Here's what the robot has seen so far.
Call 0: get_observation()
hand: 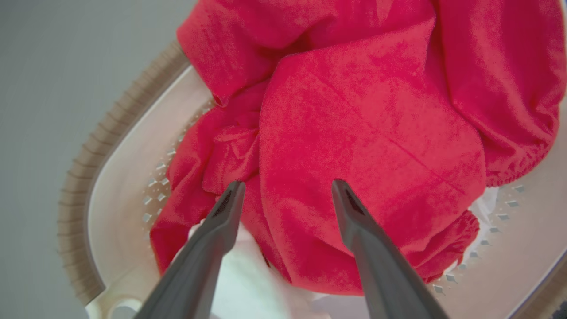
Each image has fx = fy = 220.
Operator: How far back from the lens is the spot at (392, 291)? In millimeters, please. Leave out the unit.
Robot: 59
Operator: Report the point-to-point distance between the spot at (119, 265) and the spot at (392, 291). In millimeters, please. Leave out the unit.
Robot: 153
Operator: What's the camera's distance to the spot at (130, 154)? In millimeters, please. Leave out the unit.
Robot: 135
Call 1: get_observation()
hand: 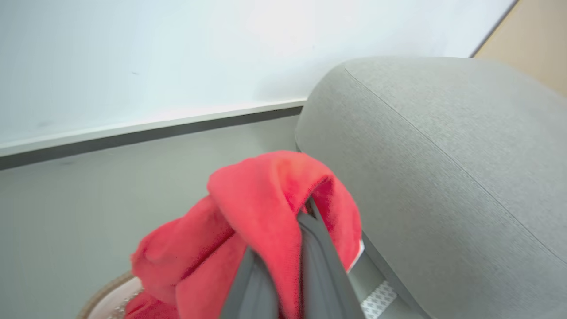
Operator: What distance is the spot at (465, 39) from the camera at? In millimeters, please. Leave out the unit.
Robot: 1089
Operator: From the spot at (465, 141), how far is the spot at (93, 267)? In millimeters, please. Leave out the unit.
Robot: 684
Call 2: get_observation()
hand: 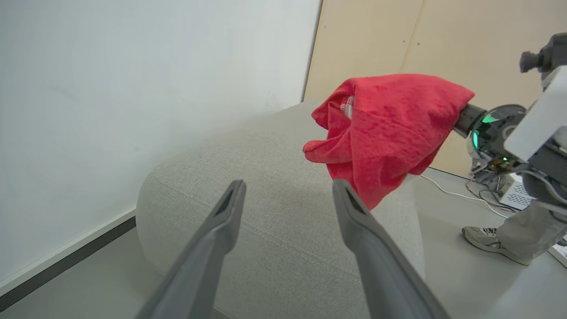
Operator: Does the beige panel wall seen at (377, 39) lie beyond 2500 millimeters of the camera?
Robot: No
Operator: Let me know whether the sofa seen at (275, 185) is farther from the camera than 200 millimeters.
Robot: Yes
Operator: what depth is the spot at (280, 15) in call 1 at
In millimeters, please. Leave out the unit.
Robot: 536
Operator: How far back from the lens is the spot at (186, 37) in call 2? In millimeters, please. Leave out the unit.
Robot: 636
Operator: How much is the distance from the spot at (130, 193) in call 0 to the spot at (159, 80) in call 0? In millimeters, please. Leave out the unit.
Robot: 81
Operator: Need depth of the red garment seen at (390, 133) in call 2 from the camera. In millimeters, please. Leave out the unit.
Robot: 194
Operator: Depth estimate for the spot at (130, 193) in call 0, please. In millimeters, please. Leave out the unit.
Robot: 148
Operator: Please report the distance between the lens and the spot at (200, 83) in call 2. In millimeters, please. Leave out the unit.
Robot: 743
